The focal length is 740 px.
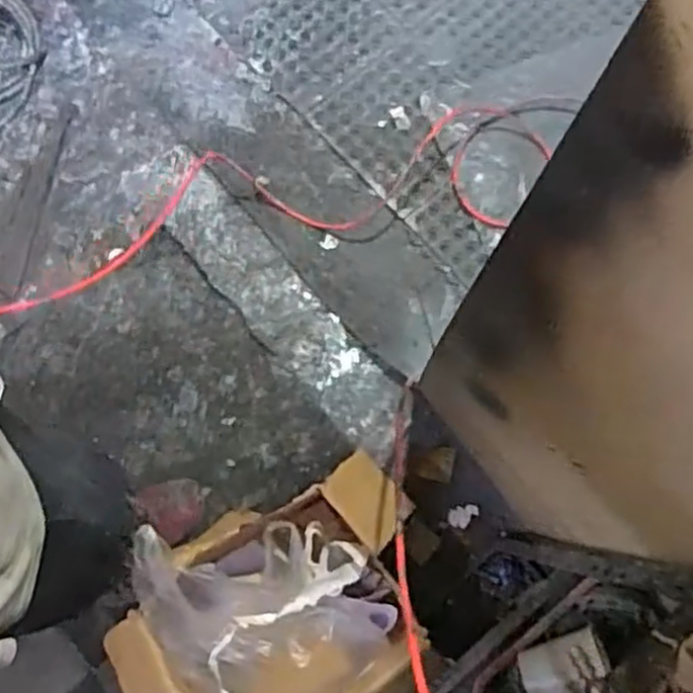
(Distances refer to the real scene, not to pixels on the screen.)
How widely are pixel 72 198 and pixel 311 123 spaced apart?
530 mm

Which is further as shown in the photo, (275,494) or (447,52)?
(447,52)

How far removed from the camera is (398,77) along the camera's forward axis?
5.279 ft

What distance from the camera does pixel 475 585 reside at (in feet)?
4.364

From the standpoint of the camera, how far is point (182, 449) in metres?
1.412

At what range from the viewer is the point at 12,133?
1551 mm

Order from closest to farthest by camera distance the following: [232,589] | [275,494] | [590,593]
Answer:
[590,593]
[232,589]
[275,494]

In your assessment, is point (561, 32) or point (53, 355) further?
point (561, 32)

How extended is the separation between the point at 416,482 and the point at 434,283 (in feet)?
1.308

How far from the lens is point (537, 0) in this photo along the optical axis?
1680 millimetres

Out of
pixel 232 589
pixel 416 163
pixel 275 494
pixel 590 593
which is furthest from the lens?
pixel 416 163

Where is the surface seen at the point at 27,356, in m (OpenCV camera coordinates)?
(-0.632, 0.021, 1.405)

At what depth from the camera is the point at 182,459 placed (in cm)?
140.9

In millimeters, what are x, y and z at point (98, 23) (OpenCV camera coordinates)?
(-562, -723, 1615)

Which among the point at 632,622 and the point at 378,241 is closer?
the point at 632,622

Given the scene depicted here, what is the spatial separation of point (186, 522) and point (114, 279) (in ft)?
1.651

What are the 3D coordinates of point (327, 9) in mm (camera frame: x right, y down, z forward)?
(-51, -749, 1647)

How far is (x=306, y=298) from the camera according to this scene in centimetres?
147.8

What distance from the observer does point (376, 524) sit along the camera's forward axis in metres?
1.171

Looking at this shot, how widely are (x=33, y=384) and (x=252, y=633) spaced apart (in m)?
0.664

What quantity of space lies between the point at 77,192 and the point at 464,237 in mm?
813

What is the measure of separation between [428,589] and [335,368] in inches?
17.28

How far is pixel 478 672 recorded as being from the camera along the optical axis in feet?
2.941
